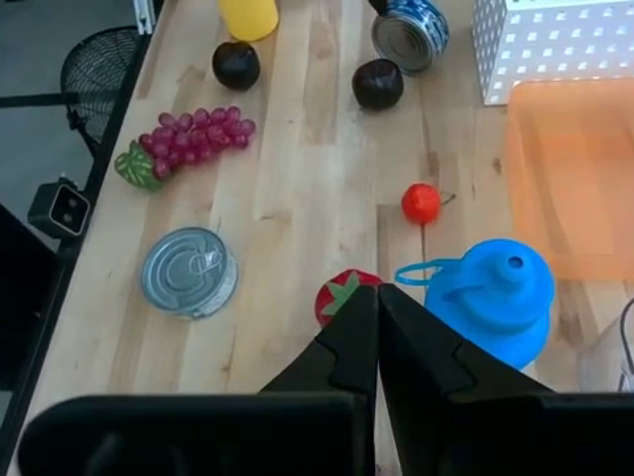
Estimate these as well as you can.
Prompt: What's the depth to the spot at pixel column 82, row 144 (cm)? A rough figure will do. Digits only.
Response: 175

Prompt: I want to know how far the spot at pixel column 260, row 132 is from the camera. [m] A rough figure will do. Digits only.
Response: 0.51

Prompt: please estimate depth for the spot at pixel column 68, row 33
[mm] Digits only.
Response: 2128

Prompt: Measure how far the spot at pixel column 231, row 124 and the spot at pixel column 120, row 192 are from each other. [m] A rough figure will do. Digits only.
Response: 0.15

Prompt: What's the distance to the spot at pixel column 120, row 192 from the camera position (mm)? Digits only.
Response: 504

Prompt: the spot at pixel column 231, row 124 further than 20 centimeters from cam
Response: yes

